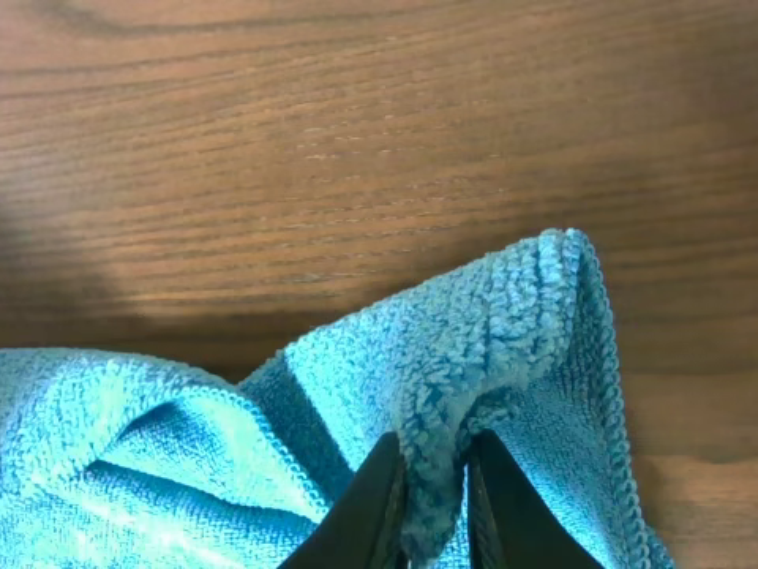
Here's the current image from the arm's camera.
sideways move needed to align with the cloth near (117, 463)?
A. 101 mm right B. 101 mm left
B

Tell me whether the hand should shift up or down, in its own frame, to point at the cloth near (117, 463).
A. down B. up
A

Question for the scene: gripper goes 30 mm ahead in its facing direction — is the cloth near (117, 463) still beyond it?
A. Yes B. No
A

